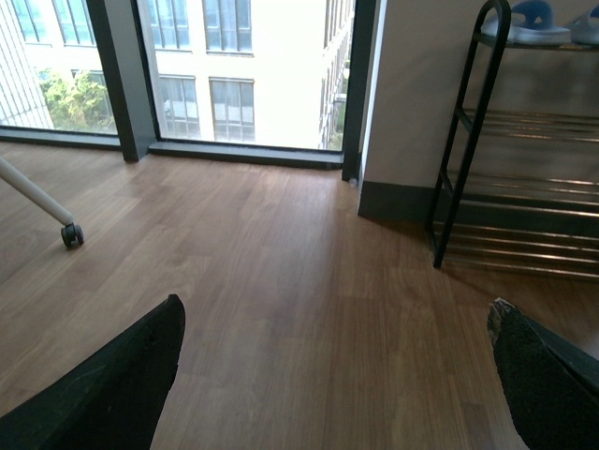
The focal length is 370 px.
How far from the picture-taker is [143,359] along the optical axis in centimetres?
7.7

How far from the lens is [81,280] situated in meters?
0.871

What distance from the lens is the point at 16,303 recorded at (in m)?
0.804

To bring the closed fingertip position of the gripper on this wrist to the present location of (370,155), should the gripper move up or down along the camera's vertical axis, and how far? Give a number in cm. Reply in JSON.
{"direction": "up", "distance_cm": 23.9}

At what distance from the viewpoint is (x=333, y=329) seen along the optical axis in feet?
2.474

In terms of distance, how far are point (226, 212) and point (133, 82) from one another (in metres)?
0.745

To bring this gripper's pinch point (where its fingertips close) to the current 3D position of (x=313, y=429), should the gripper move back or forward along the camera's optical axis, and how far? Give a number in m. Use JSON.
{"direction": "forward", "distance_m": 0.483}

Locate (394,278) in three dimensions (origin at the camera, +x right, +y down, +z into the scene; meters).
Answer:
(0.225, 0.116, 0.887)

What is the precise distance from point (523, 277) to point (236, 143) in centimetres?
123.8

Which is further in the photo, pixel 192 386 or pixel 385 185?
pixel 385 185

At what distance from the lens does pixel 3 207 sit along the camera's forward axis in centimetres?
118.6

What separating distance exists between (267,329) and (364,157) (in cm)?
61.1

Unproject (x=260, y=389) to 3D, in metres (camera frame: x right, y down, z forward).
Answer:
(-0.067, 0.274, 0.642)

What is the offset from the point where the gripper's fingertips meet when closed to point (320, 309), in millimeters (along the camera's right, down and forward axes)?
(36, 149, 698)

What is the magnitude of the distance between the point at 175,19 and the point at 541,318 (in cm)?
164.7

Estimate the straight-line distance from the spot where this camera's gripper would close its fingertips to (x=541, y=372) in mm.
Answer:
49

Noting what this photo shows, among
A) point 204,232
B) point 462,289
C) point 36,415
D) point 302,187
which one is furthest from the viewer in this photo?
point 302,187

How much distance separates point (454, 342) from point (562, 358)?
2.384 feet

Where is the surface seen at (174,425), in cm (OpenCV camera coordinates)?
(-19.7, 30.7, 58.4)

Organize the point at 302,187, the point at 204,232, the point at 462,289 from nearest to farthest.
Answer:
the point at 462,289, the point at 204,232, the point at 302,187

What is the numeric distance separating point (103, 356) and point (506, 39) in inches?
29.95

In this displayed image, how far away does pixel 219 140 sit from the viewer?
174.2 centimetres

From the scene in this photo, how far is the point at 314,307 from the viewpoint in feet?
2.649

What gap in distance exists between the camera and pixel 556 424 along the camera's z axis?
0.239ft

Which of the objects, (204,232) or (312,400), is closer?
(312,400)

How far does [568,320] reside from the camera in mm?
778

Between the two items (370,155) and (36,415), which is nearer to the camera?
(36,415)
